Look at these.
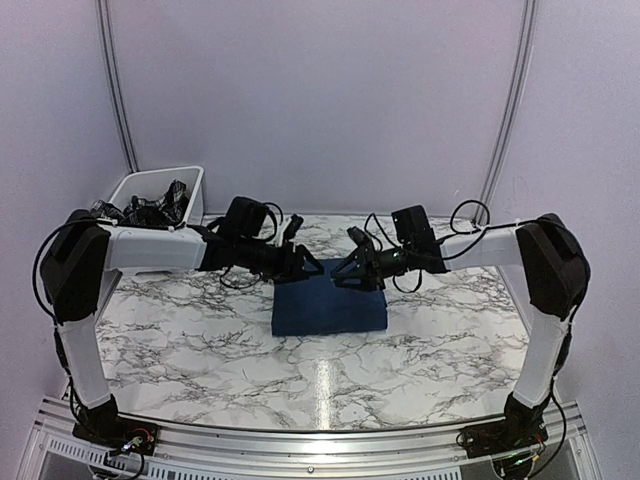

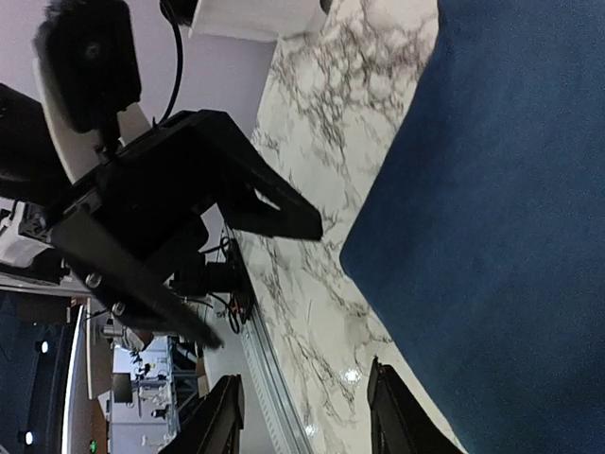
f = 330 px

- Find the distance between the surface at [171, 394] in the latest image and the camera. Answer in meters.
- 2.842 m
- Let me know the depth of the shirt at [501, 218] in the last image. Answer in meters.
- 0.149 m
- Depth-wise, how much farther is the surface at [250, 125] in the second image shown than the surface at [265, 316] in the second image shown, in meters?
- 0.180 m
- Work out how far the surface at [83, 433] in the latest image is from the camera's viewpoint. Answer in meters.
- 3.186 m
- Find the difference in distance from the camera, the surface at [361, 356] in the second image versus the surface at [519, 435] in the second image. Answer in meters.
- 0.158 m
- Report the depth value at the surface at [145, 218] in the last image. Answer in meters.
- 0.157 m
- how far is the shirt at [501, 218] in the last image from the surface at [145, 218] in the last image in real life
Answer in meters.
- 0.187 m
